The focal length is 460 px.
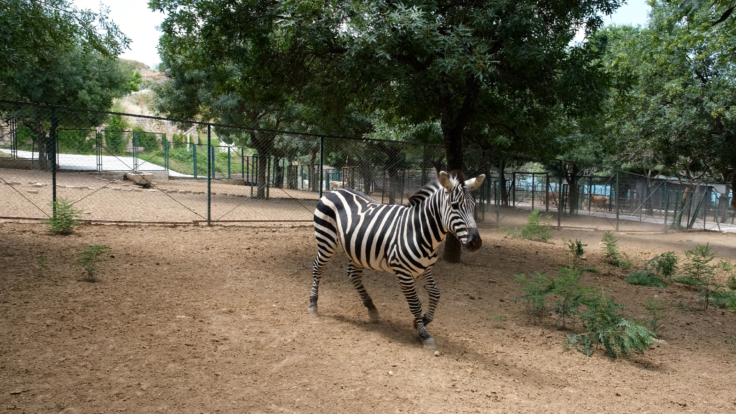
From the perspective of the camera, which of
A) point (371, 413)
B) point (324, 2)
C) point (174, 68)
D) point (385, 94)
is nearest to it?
point (371, 413)

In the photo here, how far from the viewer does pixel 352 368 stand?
4.07 metres

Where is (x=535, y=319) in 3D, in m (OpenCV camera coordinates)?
(2.12, 1.43, 5.79)

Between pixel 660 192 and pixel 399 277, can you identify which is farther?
pixel 660 192

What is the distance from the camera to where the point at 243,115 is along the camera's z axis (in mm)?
19891

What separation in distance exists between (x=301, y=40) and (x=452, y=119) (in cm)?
324

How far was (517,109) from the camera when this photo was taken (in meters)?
11.0

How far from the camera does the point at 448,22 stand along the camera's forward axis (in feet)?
25.0

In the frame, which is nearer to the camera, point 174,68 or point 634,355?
point 634,355

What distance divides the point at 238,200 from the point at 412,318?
13649mm

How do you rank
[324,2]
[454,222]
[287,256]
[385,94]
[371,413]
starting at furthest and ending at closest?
[385,94] → [287,256] → [324,2] → [454,222] → [371,413]

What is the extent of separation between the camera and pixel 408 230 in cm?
479

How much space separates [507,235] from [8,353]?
37.9 ft

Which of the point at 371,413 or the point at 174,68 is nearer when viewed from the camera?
the point at 371,413

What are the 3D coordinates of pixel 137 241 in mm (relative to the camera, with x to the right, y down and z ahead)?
(-4101, 617, 8102)

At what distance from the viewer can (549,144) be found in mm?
18672

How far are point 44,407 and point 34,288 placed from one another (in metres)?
2.70

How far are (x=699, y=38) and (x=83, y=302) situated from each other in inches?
562

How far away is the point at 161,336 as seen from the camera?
172 inches

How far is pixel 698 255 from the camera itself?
10008 mm

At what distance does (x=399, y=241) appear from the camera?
4.77 m

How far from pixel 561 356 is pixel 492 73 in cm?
461

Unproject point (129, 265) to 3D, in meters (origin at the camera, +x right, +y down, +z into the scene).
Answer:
(-3.41, 0.84, 6.52)
